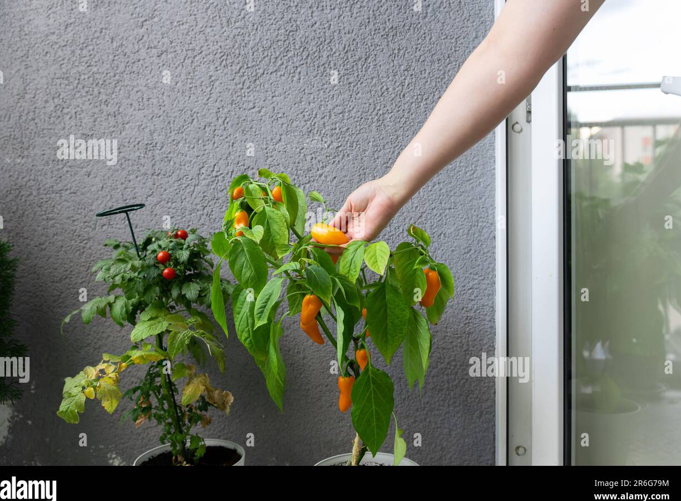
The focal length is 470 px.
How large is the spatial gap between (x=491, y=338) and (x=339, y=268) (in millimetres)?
639

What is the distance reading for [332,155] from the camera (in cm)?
117

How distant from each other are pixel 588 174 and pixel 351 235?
49 centimetres

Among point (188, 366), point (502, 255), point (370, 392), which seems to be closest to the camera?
point (370, 392)

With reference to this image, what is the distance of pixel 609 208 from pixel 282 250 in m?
0.61

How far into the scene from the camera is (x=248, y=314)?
0.66m

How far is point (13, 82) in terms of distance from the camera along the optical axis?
1.17 metres

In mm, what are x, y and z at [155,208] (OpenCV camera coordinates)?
(-461, -103, 1170)

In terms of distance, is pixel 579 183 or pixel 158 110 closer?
pixel 579 183

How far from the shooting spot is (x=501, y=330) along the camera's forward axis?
3.67 feet

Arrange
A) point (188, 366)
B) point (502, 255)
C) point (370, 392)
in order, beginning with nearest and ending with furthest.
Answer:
point (370, 392), point (188, 366), point (502, 255)

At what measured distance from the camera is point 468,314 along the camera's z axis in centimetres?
116

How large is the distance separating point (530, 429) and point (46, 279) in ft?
4.05

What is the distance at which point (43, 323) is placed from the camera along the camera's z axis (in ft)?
3.87

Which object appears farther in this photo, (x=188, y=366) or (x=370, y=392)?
(x=188, y=366)

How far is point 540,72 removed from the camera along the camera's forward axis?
57 centimetres

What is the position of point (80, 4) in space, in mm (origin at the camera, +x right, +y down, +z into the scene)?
(-648, -611, 1165)

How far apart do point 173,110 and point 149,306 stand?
20.5 inches

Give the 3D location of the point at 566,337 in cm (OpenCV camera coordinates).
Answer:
(48, 18, 100)

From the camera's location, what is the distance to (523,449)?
1116 millimetres

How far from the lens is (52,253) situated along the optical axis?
1.18 m

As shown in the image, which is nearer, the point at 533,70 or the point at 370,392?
the point at 533,70

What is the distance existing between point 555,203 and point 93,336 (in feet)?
3.73
